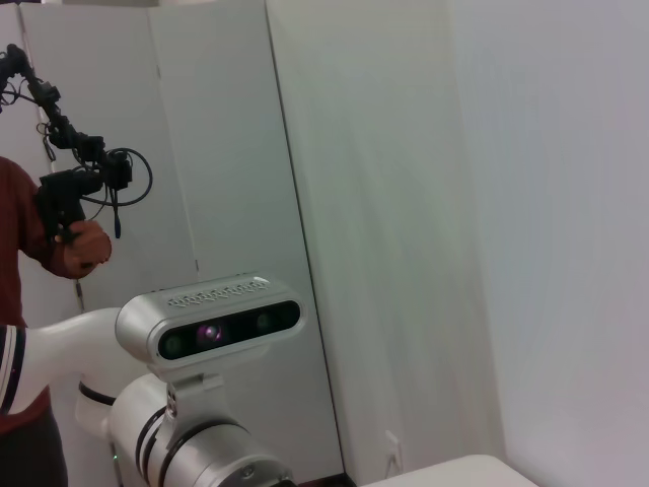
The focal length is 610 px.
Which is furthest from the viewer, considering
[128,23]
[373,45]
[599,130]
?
[128,23]

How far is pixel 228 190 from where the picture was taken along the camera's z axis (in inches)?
72.74

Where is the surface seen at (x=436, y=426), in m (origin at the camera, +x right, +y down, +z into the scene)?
(0.223, 0.386, 1.310)

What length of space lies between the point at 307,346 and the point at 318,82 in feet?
2.634

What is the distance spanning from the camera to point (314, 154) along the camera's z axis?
1700mm

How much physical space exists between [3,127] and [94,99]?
254 millimetres

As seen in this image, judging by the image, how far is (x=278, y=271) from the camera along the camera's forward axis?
6.163 ft

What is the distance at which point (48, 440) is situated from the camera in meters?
1.128

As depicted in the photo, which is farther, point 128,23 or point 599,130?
point 128,23

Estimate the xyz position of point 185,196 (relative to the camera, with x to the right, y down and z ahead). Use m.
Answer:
(-0.435, -0.144, 1.827)

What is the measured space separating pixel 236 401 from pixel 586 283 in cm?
146.6

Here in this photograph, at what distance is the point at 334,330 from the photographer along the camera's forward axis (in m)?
1.794

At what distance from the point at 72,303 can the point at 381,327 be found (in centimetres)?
95.6

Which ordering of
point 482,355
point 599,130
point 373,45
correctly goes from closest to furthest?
point 599,130 → point 482,355 → point 373,45

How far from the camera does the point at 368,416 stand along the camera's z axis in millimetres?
1675

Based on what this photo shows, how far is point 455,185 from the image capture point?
1.089 meters

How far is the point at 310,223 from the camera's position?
1.814 metres

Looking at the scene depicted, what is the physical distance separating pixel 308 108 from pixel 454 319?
79.5cm

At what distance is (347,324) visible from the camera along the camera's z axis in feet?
5.550

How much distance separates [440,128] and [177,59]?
1020 mm

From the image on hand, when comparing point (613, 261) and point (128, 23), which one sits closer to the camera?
point (613, 261)

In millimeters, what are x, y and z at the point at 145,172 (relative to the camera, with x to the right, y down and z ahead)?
(-543, -210, 1801)

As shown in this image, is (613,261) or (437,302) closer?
(613,261)
